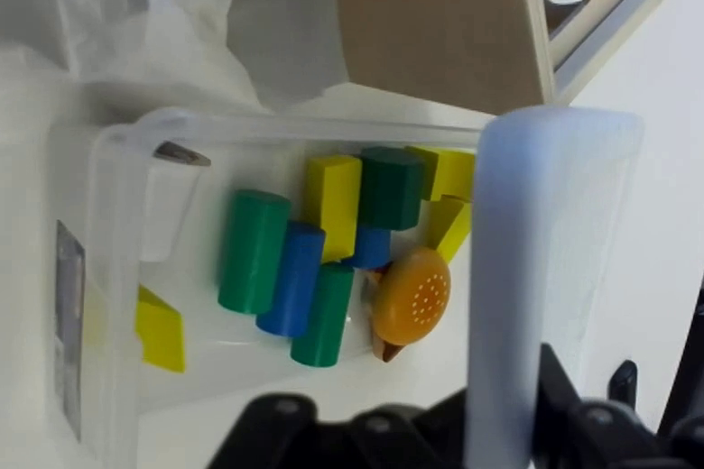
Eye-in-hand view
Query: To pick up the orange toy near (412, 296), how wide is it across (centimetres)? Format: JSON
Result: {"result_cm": 7.4}
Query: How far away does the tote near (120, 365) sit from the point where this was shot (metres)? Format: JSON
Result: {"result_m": 0.267}
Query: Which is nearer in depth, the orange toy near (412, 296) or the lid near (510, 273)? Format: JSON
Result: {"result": "lid"}
